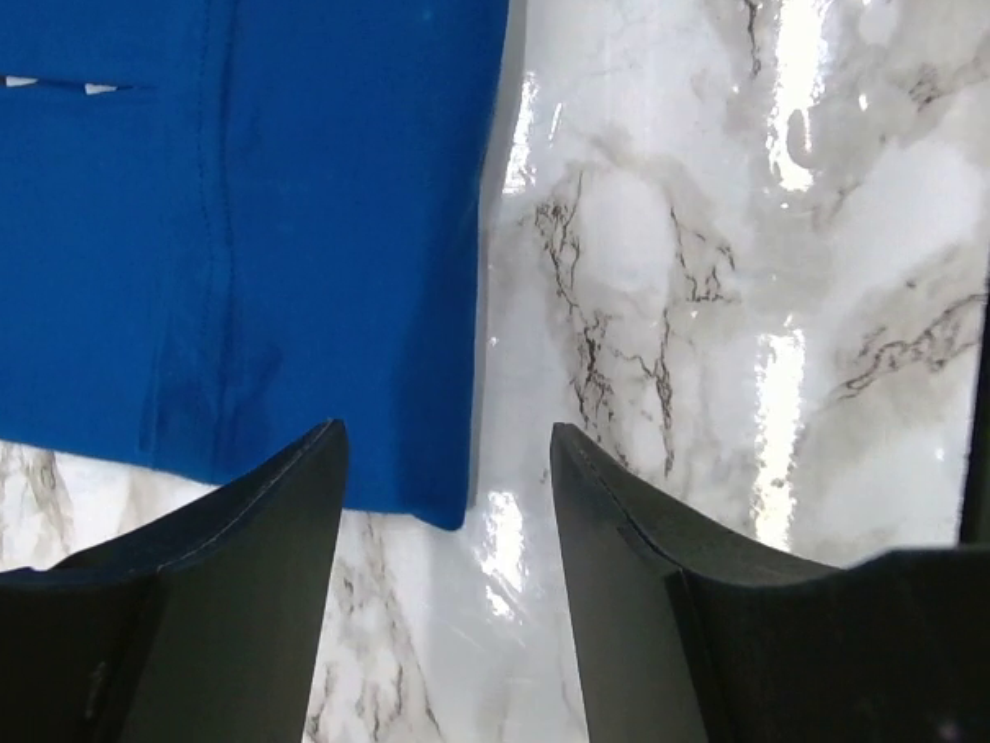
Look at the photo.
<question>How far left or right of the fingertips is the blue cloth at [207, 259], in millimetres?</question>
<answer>Left 80 millimetres.</answer>
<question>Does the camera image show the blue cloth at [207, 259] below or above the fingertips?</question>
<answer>Above.</answer>
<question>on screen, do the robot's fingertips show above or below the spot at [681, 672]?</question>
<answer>Above.</answer>
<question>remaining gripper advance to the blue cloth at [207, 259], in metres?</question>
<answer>0.077 metres.</answer>
